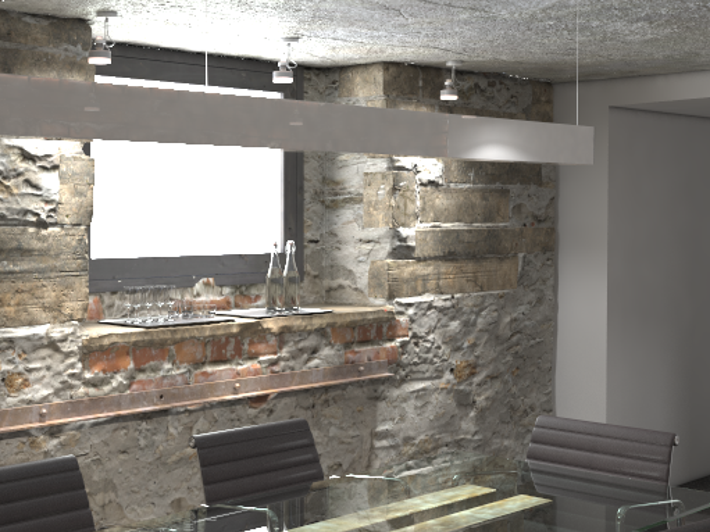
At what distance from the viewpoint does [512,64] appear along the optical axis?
5.61 meters

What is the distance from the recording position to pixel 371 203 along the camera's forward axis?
5.51m

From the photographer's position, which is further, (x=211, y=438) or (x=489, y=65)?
(x=489, y=65)

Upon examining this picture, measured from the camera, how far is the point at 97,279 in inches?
184

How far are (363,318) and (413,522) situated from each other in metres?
2.20

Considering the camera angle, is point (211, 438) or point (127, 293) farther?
point (127, 293)

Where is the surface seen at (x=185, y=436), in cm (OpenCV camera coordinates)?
(-63, 64, 455)

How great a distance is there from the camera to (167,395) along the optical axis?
14.6ft

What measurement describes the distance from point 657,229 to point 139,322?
3252 mm

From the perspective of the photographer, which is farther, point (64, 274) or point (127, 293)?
point (127, 293)

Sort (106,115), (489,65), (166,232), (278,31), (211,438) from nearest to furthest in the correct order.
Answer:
(106,115), (211,438), (278,31), (166,232), (489,65)

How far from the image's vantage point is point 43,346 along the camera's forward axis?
4066 millimetres

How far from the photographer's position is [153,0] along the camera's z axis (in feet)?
12.5

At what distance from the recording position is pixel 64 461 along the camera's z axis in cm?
323

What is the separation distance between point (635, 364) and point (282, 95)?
7.97ft

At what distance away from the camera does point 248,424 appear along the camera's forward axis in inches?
189

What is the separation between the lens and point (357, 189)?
5563mm

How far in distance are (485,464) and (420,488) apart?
16.1 inches

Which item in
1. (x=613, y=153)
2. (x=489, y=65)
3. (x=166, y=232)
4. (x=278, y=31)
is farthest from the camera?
(x=613, y=153)

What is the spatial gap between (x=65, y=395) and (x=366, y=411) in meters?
1.61

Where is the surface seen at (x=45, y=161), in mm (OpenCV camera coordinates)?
(-1035, -349, 4043)

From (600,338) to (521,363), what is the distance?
0.42 meters

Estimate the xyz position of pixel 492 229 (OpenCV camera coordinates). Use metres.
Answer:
(0.65, -0.17, 6.01)
